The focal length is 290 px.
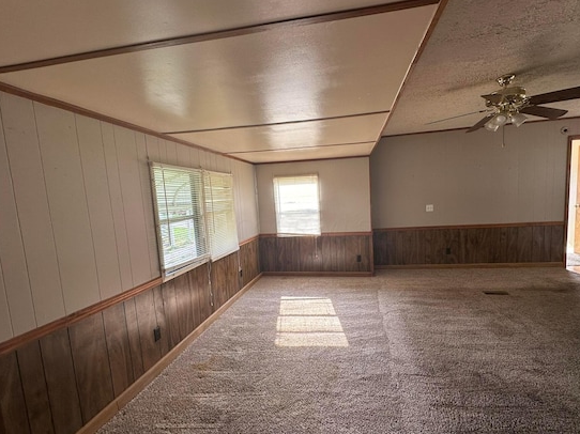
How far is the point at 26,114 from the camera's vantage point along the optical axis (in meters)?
1.71

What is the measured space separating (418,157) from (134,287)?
4685 mm

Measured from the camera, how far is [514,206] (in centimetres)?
482

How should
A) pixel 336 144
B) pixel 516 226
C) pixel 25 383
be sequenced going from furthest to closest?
pixel 516 226, pixel 336 144, pixel 25 383

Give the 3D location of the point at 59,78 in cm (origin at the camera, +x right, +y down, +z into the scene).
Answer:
(-114, -68, 155)

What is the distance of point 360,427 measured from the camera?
1717 mm

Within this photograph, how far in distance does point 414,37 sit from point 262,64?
27.5 inches

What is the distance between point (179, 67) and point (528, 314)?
3.88 m

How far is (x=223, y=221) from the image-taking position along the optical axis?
387 centimetres

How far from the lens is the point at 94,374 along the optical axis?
1.96 metres

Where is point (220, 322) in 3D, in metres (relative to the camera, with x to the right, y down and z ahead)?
(-0.80, 1.23, 3.42)

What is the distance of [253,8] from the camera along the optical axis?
1058 millimetres

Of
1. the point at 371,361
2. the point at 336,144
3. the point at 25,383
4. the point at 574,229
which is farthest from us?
the point at 574,229

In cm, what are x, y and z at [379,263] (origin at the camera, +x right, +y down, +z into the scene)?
(166, 87, 532)

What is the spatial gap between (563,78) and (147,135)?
3.93 m

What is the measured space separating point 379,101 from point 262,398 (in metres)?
2.27

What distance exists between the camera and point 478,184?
16.1ft

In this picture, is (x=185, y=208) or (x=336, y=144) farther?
(x=336, y=144)

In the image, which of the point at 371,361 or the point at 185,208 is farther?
the point at 185,208

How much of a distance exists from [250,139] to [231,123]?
0.66 metres

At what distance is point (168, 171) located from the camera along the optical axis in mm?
2845

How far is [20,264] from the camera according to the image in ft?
5.28
